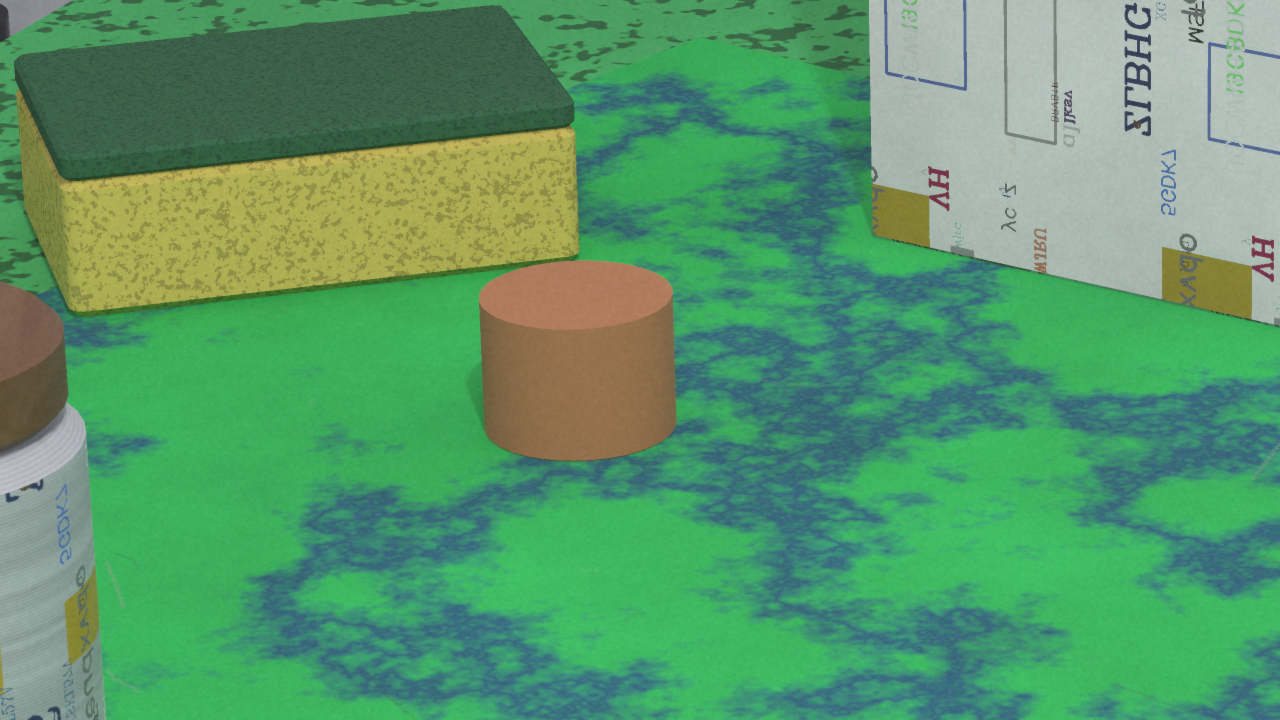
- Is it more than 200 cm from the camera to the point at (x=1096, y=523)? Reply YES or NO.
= NO
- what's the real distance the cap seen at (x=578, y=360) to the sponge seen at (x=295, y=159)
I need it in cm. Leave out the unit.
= 11.6
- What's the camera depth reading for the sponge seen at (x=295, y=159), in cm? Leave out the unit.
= 120.7
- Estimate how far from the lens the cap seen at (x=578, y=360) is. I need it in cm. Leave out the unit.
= 111.8
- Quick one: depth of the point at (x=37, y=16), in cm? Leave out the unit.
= 294.0
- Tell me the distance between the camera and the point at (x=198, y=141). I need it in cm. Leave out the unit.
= 120.0
